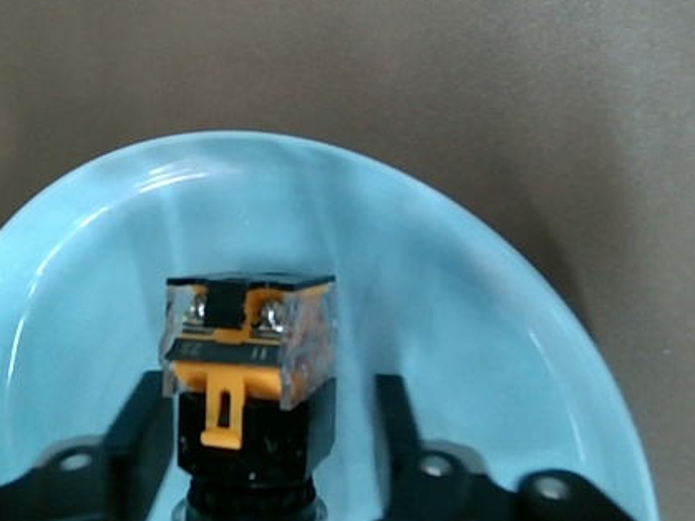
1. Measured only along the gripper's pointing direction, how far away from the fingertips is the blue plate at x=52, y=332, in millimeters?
~14 mm
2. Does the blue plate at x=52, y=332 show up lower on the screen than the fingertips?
no
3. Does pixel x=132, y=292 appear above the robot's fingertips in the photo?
yes
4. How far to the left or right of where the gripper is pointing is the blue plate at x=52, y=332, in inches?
left 2.4 in
